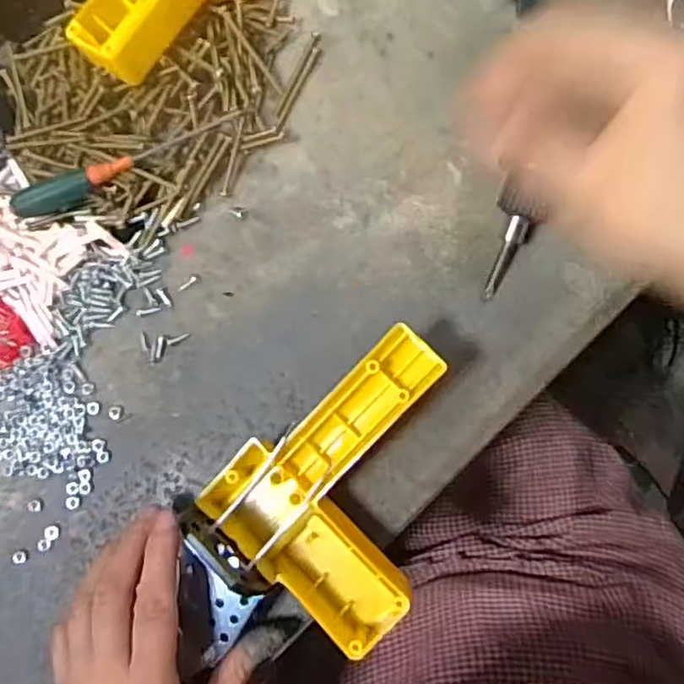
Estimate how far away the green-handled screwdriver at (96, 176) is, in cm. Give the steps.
Edge pixels: (10, 203), (246, 112)
Actual size across the view ≈ 14.8 cm
Apparent size = √((246 − 10)² + (203 − 112)²) = 253 px
Focal length ≈ 650 px
Depth = focal length × actual size / apparent size = 650 × 14.8 / 253 = 38.0 cm
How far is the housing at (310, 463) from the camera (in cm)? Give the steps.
Edge pixels: (443, 359), (246, 571)
Actual size across the view ≈ 15.2 cm
Apparent size = √((443 − 246)² + (571 − 359)²) = 289 px
Depth = focal length × actual size / apparent size = 650 × 15.2 / 289 = 34.2 cm
